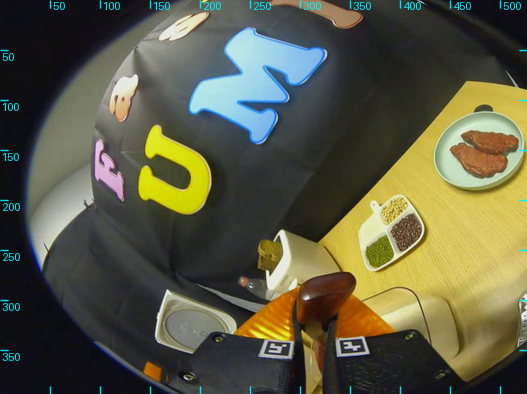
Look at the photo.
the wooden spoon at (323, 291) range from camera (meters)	0.076
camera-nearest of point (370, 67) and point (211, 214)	point (370, 67)
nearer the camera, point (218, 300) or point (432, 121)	point (432, 121)
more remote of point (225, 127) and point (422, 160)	point (225, 127)
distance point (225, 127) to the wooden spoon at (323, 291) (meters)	0.548
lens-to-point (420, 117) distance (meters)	0.355
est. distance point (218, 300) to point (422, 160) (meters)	1.015
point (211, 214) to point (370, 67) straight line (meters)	0.730
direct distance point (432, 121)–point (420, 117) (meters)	0.043
